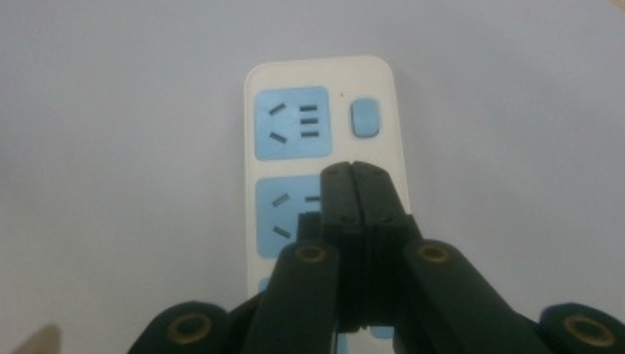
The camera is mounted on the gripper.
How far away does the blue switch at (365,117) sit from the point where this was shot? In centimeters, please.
17.1 cm from the camera.
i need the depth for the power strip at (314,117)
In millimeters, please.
That's 172 mm.
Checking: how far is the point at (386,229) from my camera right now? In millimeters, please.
The point at (386,229) sits about 82 mm away.
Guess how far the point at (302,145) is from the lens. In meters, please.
It's roughly 0.169 m from the lens.
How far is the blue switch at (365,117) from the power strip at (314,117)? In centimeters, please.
Somewhere around 2.4 cm.
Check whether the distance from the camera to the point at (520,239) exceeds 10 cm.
yes
